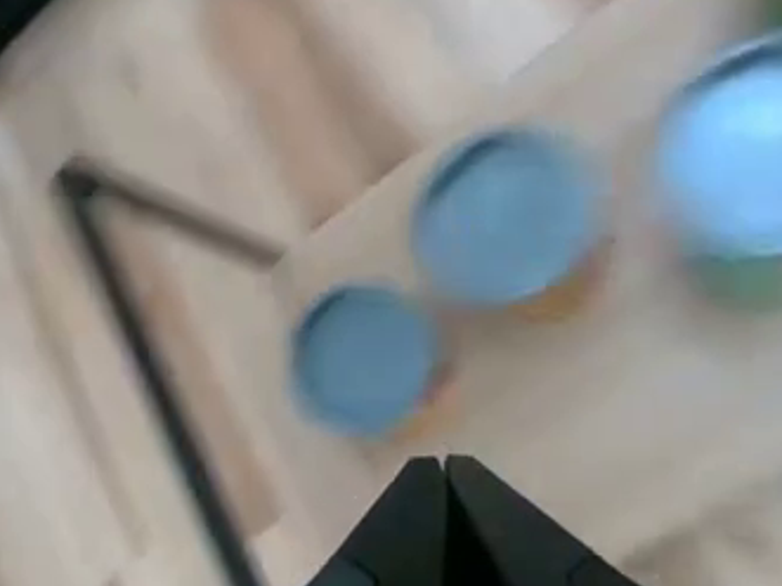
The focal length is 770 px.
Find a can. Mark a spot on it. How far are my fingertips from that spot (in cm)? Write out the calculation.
Where the fingertips would meet: at (441, 494), depth ~ 10.9 cm
Can: at (511, 213), depth ~ 27.5 cm
Forward = object depth - fingertip depth = 27.5 - 10.9 = 16.6 cm
Right of the fingertips ~ 4.1 cm
Down from the fingertips ~ -7.2 cm
Straight-line distance = sqrt(forward**2 + right**2 + down**2) = sqrt(16.6**2 + 4.1**2 + (-7.2)**2) = 18.6 cm
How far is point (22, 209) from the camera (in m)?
0.528
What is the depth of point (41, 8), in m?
0.545
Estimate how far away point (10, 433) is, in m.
0.505
